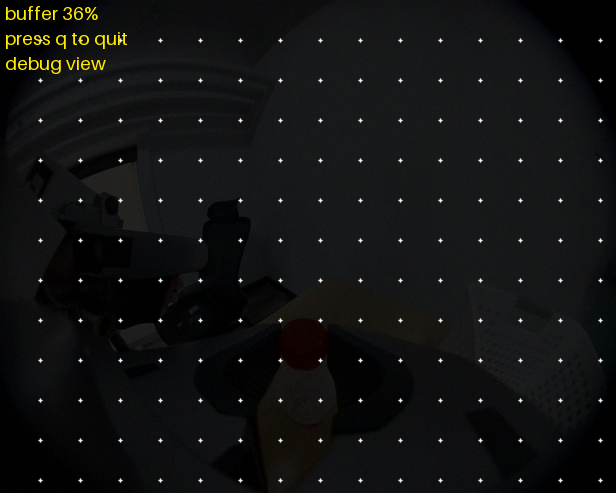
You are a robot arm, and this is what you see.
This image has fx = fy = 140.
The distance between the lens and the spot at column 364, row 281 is 828 mm.
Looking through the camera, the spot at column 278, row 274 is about 1529 mm away.
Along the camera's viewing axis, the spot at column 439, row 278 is 522 mm out.
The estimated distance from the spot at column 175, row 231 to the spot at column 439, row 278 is 1825 mm.
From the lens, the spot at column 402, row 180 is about 520 mm away.
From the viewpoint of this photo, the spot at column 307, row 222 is 1003 mm away.
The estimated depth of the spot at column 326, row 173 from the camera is 771 mm.
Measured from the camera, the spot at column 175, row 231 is 1008 mm away.
